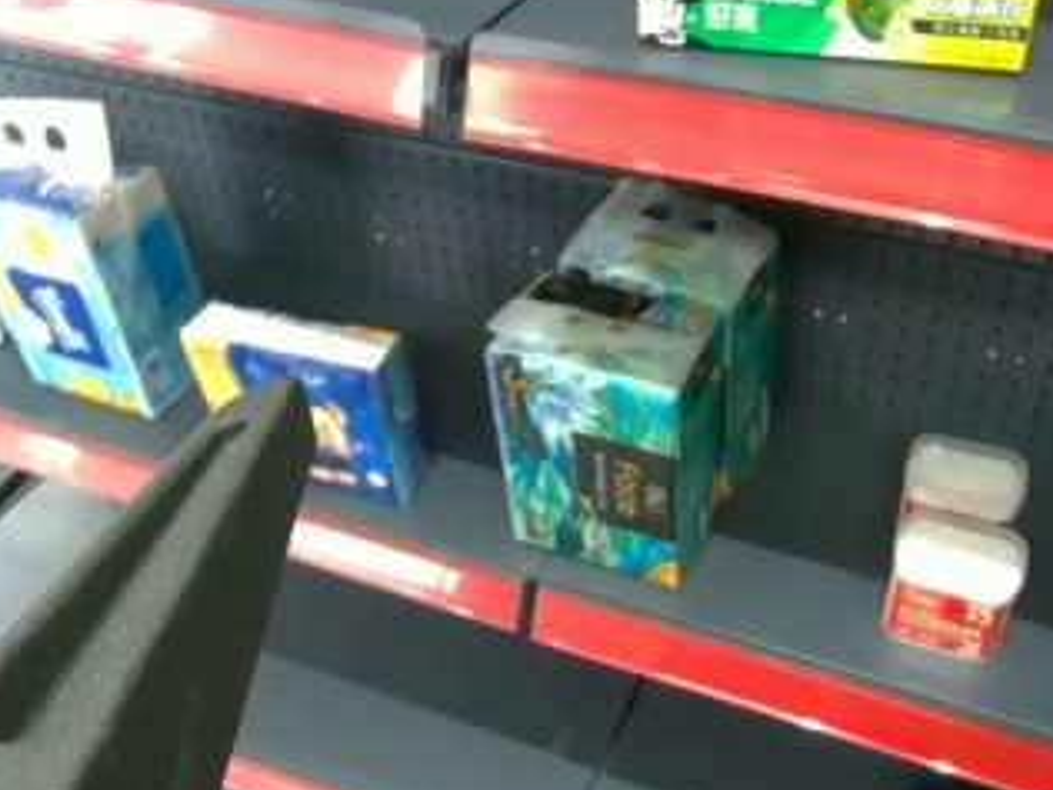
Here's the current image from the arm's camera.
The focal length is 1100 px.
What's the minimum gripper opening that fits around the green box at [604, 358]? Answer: For the green box at [604, 358], the width is 0.147 m.
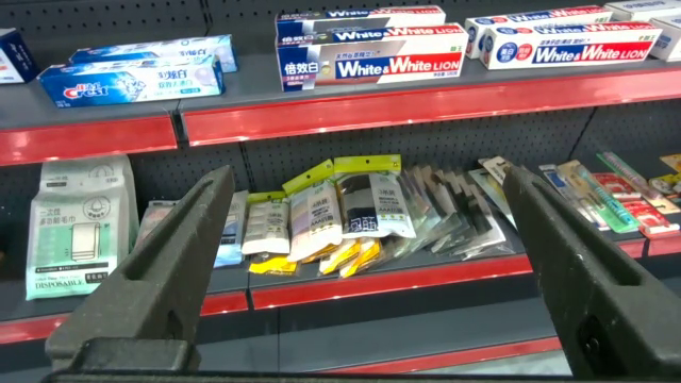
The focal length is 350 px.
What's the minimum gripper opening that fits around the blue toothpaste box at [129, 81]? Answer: For the blue toothpaste box at [129, 81], the width is 0.046 m.
